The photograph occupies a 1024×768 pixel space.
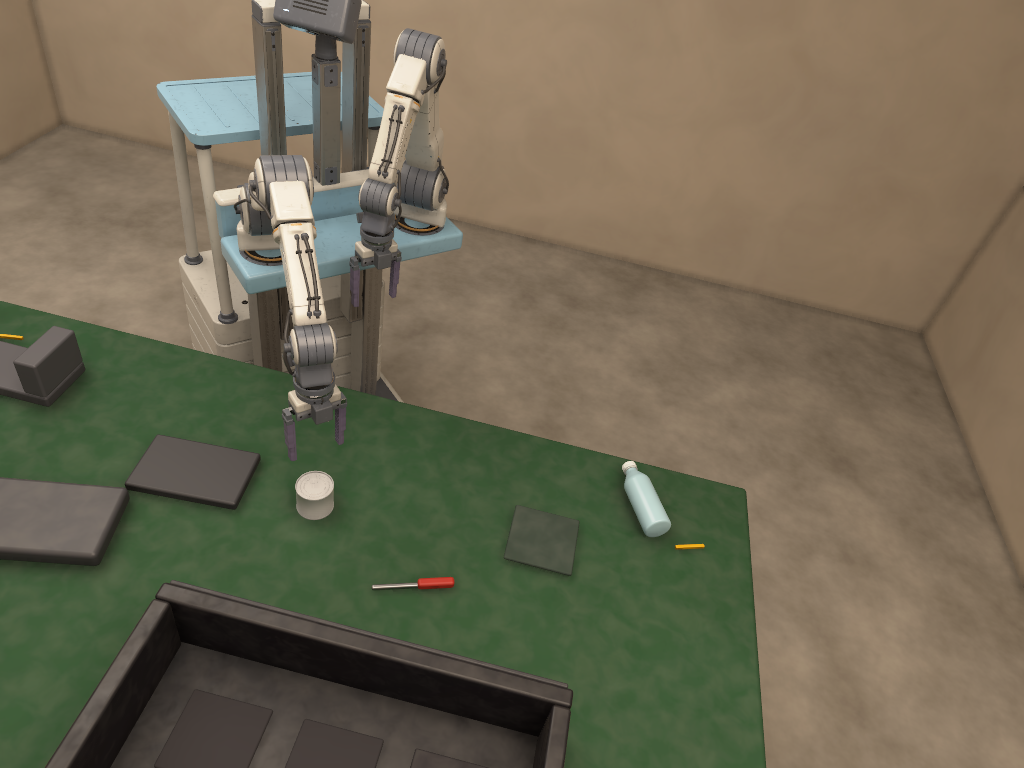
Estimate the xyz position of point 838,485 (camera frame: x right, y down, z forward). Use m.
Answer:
(1.253, 0.390, 2.815)

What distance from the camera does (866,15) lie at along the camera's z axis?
2881mm

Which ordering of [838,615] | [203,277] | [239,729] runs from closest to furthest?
[239,729] → [203,277] → [838,615]

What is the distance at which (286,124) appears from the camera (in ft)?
5.812

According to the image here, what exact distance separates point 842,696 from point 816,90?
7.770ft

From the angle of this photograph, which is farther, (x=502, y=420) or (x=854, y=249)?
(x=854, y=249)

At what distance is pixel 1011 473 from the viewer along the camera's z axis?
2797 mm

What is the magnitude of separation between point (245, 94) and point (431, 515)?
1182 millimetres

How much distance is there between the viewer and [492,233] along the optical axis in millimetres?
3766

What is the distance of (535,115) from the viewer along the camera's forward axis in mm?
3378

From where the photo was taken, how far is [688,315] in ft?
11.499

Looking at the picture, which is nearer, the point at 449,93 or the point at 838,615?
the point at 838,615

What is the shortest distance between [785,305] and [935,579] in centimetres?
158.9

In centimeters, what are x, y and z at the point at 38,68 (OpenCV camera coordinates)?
(-233.7, -155.7, 361.9)

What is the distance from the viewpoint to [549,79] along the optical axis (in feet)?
10.705

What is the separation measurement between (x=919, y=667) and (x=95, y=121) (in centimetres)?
439.4

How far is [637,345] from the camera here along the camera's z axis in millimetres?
3264

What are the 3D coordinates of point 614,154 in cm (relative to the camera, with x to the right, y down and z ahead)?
(47.9, -107.3, 342.7)

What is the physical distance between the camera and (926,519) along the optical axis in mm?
2757

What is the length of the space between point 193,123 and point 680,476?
140.0cm

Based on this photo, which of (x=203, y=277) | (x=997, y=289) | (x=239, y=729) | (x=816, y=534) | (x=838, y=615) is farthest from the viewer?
(x=997, y=289)

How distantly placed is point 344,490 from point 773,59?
102.80 inches

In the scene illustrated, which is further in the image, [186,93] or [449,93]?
[449,93]
